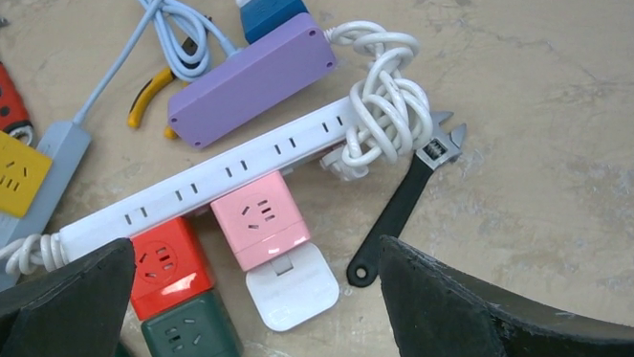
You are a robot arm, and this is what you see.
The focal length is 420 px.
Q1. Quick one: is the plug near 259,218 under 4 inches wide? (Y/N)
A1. Y

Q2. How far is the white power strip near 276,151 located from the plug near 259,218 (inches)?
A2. 2.1

